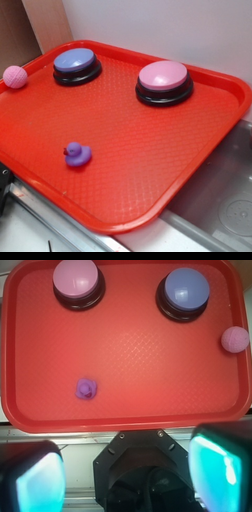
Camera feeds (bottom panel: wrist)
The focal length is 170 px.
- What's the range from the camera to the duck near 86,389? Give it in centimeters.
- That's 25.6 cm.
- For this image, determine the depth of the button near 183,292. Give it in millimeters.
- That's 260 mm.
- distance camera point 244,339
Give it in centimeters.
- 25.4 cm or so.
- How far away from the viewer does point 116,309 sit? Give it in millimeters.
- Estimated at 291 mm.
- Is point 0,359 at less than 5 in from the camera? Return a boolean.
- False
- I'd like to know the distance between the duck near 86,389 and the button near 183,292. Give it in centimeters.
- Roughly 21.0 cm in a straight line.
